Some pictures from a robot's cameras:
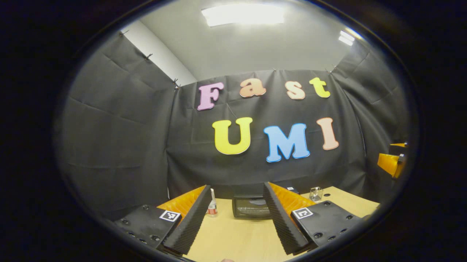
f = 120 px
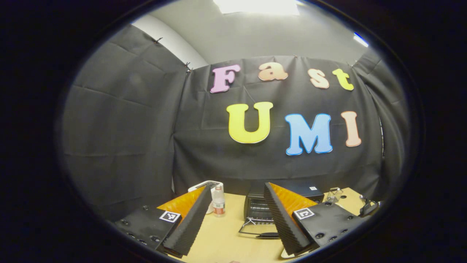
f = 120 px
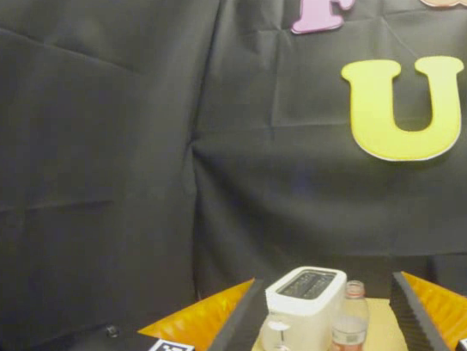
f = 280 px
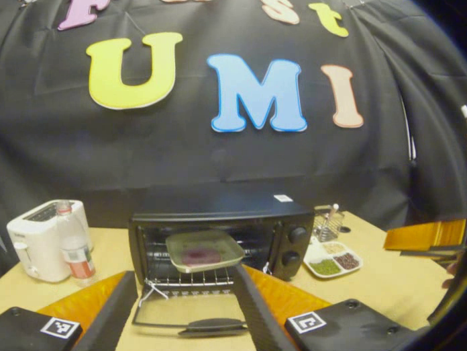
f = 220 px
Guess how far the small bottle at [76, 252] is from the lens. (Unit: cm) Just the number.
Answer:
33.7
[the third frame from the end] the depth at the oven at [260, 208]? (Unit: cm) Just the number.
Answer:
47.1
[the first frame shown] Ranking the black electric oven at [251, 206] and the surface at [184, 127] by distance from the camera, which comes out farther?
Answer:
surface at [184, 127]
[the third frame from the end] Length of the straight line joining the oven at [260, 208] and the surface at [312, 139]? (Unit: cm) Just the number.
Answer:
59.9
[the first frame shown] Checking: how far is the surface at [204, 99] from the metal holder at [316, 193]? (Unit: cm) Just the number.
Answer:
137.8
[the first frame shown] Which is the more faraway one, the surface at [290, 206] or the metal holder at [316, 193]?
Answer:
metal holder at [316, 193]
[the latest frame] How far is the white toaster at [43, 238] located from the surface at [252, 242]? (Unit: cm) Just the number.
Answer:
50.0
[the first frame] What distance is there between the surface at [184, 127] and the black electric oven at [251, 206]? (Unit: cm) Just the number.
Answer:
98.4
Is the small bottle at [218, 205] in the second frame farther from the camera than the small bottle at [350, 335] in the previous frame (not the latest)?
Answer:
yes
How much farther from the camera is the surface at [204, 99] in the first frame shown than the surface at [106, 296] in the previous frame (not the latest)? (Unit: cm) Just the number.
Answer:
52.6
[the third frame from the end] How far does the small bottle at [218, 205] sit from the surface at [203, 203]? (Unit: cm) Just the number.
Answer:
49.7
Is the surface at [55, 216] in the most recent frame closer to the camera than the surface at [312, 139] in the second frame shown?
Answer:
yes
